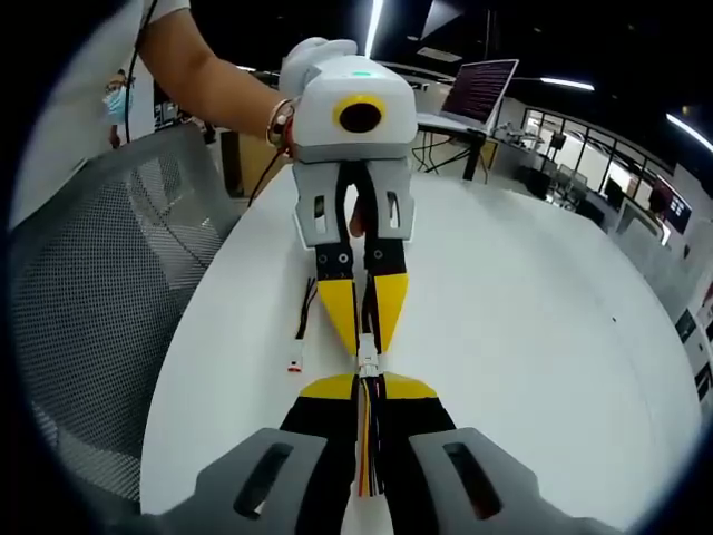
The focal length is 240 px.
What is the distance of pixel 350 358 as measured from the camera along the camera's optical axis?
0.561ft

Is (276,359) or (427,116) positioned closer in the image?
(276,359)

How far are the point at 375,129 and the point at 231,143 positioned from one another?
202.9 centimetres

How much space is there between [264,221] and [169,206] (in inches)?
5.55

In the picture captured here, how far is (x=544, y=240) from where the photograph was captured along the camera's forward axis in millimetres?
378

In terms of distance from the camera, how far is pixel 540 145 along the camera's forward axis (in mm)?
3373

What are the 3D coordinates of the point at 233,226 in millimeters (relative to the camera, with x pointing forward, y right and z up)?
(305, -193, 65)

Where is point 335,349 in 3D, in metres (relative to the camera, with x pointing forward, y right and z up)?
(0.176, -0.022, -0.061)

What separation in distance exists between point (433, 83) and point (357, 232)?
615.4 cm

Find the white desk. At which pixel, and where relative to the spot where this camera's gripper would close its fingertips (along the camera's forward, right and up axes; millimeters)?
[524, 312], offset (94, 171, 8)

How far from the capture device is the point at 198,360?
0.481 feet

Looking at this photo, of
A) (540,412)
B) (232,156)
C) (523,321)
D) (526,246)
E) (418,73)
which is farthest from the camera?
(418,73)

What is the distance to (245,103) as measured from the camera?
0.19 metres

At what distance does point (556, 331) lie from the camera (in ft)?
0.66

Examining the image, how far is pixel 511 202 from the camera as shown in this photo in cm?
51.5

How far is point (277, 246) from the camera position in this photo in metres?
0.27

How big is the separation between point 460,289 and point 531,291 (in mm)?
115

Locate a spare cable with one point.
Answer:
(301, 323)

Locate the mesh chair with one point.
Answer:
(100,301)
